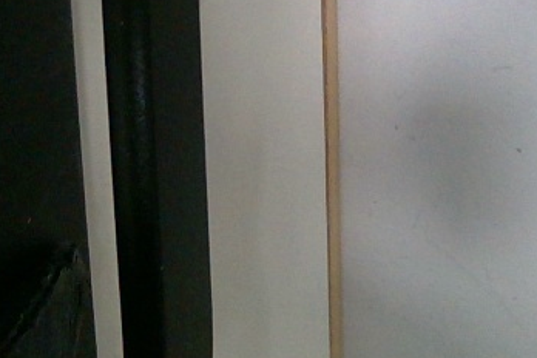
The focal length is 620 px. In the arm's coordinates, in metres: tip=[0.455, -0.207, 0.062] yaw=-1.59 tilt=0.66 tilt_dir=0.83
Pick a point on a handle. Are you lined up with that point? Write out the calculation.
Handle: at (151, 118)
Where the gripper would land if lowered vertically: (469, 142)
Error right in the picture ≈ -0.012 m
Error up in the picture ≈ 0.022 m
Picture right, in the arm's axes = (cos(yaw), sin(yaw)) = (cos(-1.59), sin(-1.59)) = (-0.019, -1.000)
Picture up, in the arm's axes = (-sin(yaw), cos(yaw)) = (1.000, -0.019)
Move = error right × picture right + error up × picture up = -0.012 × (-0.019, -1.000) + 0.022 × (1.000, -0.019) = (0.022, 0.012) m
Target = tip + move = (0.455, -0.207) + (0.022, 0.012) = (0.477, -0.195) m
Length of the move = √(0.022² + 0.012²) = 0.025 m
Lined up (within 0.02 m)? 0.025 ≥ 0.02, so no
